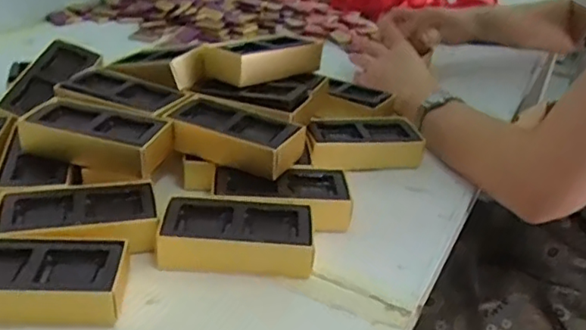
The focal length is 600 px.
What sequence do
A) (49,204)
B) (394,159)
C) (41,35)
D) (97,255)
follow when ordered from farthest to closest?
(41,35)
(394,159)
(49,204)
(97,255)

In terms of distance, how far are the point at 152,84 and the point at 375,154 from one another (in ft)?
0.740

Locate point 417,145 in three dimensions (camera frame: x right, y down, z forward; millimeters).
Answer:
(122, -19, 587)

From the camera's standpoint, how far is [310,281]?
1.451 feet

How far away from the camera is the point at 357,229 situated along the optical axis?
1.628 feet

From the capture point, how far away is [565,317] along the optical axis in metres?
0.685

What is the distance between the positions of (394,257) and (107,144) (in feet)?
0.811

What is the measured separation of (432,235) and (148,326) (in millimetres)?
245

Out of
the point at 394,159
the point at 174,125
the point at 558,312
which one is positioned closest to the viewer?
the point at 174,125

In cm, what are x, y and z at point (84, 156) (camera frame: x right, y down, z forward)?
(-17.2, -0.7, 49.4)

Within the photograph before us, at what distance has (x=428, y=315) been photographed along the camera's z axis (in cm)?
74.9

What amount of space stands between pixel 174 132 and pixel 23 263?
0.174 m

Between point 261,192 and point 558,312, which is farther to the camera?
point 558,312

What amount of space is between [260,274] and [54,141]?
0.205m

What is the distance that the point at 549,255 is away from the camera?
71.3 cm

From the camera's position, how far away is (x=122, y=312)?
1.305 ft

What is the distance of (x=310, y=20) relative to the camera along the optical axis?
3.347 ft

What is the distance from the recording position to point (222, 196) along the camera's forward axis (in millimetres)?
478

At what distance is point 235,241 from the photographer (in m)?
0.437

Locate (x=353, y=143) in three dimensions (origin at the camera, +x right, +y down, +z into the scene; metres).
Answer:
(0.059, -0.021, 0.581)

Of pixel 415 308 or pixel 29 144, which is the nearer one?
pixel 415 308

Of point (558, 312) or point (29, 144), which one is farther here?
point (558, 312)

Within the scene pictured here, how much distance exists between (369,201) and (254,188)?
0.102 m
